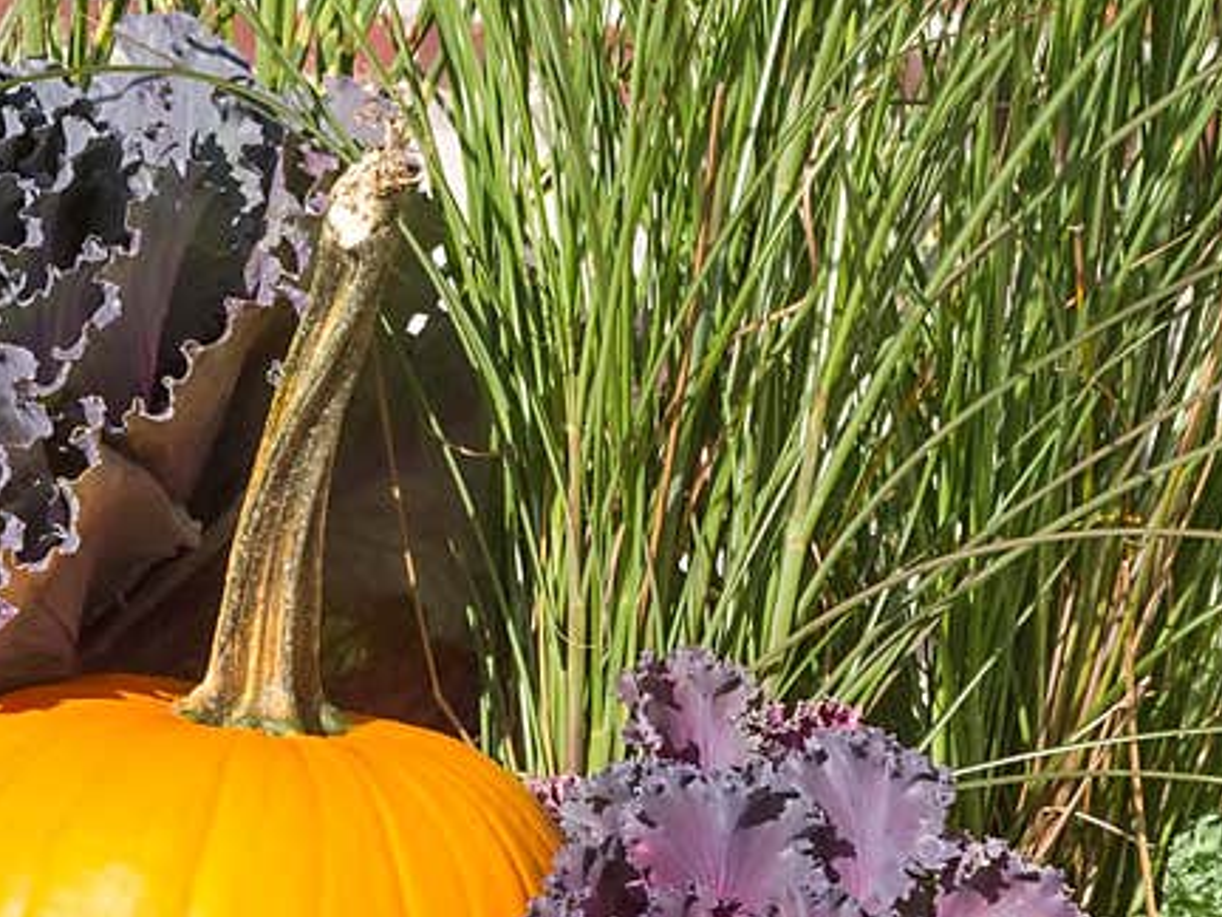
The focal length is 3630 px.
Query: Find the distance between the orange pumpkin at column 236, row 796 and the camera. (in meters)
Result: 1.241 meters.
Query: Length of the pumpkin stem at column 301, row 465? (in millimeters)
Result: 216 millimeters.
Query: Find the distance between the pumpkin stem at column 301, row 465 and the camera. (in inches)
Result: 49.5 inches.
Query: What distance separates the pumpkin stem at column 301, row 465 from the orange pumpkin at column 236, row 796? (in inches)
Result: 4.7 inches.
